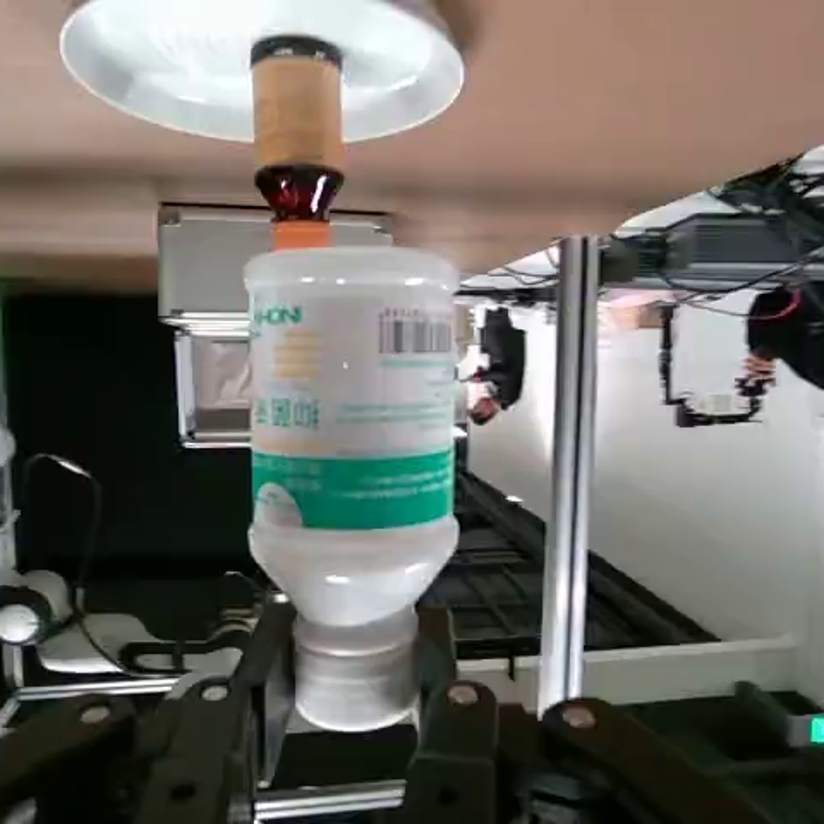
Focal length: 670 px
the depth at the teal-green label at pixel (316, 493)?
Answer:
It's 0.13 m away.
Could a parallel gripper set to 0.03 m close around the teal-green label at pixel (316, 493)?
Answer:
Yes.
